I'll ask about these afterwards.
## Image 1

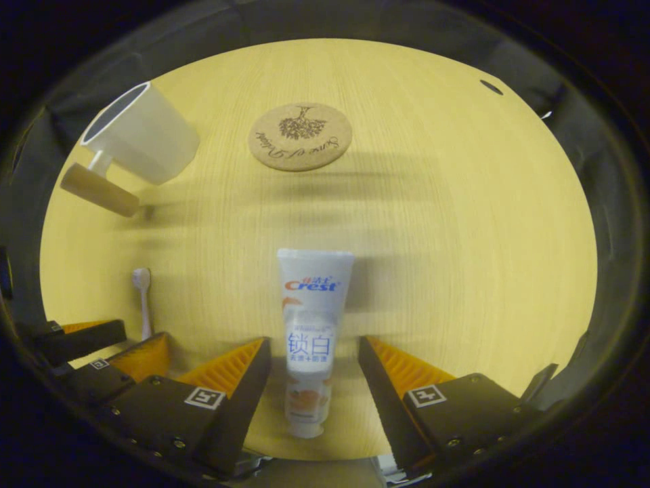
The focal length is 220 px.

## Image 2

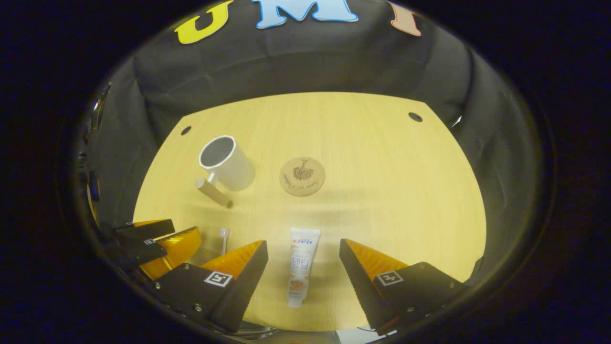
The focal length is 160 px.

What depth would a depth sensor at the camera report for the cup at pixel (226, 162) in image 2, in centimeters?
21.5
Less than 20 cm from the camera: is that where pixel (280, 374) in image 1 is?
yes
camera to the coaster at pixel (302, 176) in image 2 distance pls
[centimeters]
29.8
